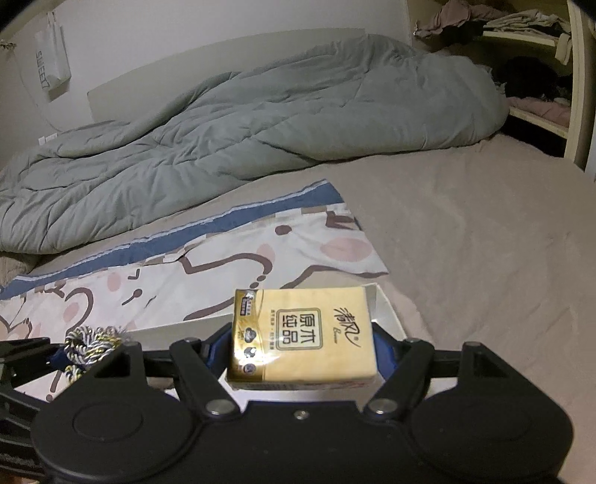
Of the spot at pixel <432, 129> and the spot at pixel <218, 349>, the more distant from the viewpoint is the spot at pixel <432, 129>.
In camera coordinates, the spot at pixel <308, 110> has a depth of 23.8 inches.
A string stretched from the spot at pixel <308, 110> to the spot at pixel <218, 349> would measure 25.1 inches.
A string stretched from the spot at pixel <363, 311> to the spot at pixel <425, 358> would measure 1.8 inches.
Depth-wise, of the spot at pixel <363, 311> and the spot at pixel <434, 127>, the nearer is the spot at pixel <363, 311>.
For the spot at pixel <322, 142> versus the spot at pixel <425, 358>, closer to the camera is the spot at pixel <425, 358>.
